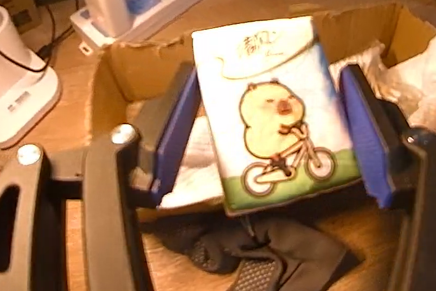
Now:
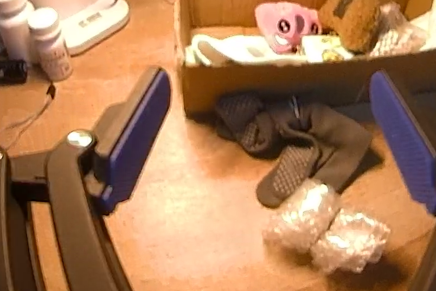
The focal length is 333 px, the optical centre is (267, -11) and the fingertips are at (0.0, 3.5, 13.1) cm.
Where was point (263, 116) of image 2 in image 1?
[209, 240]
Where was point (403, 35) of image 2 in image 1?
[388, 96]
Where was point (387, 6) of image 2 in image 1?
[367, 54]
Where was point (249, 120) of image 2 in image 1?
[194, 241]
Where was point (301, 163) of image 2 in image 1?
[260, 284]
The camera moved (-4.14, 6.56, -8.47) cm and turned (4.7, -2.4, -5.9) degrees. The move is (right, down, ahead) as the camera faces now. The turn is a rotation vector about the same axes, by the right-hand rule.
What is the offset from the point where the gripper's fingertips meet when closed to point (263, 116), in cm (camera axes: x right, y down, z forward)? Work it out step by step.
In image 1: (209, 240)
Lens distortion: too large to triangulate
Estimated depth ≈ 23.0 cm
Right of the camera ≈ -0.3 cm
Down from the camera ≈ 9.3 cm
Offset = (right, down, depth) − fingertips = (-0.3, 9.3, 23.0) − (0.0, 3.5, 13.1) = (-0.3, 5.8, 9.9) cm
Between the fingers? no
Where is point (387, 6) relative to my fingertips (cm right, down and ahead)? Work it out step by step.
In image 1: (367, 54)
Lens distortion: small
With the camera's turn undone = (367, 54) rotated by (-4.7, 2.4, 5.9) degrees = (376, 95)
Parallax in y = 95 − 6 = 89 px
Pixels from centre = 95 − (-11) = 106 px
Depth = (focal length × move down − pixels from centre × move ahead) ÷ parallax = (333 × 6.56 − 106 × (-8.47)) ÷ 89 = (2184.48 − (-897.82)) ÷ 89 = 3082.3 ÷ 89 = 34.6 cm
Right of the camera ≈ 13.0 cm
Down from the camera ≈ 1.9 cm
Offset = (right, down, depth) − fingertips = (13.0, 1.9, 34.6) − (0.0, 3.5, 13.1) = (13.0, -1.6, 21.5) cm
Between the fingers? no
